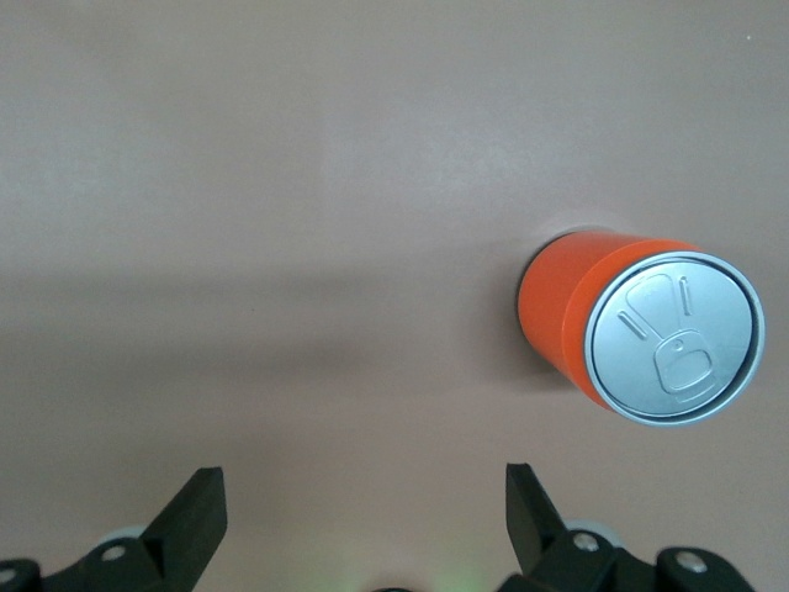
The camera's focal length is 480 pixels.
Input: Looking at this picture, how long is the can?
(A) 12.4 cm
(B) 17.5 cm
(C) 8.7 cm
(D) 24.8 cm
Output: (D)
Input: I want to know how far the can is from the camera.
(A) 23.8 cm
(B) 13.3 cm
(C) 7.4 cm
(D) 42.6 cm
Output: (D)
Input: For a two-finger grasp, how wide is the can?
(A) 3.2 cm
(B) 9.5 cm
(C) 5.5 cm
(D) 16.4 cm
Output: (D)
